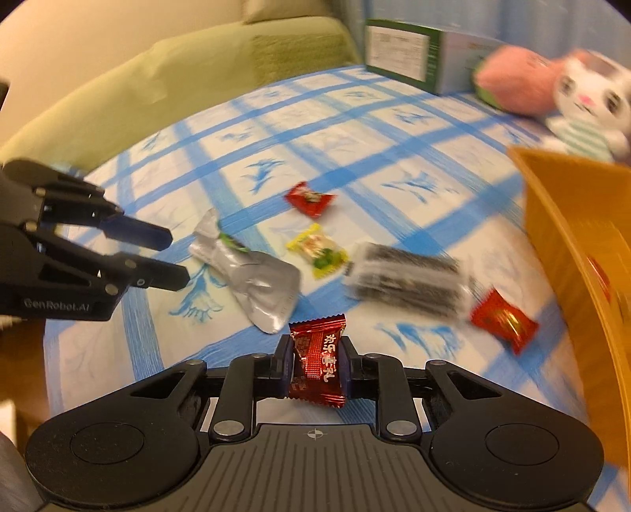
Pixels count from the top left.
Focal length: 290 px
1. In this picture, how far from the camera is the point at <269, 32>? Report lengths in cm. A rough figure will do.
98 centimetres from the camera.
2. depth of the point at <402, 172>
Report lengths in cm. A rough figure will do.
Roughly 28 centimetres.
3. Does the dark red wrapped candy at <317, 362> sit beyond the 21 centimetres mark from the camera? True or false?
False
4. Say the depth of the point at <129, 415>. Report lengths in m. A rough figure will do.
It's about 0.05 metres away.
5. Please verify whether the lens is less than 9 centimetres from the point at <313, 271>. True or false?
False
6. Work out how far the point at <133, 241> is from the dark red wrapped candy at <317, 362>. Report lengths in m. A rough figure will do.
0.15 metres or so.
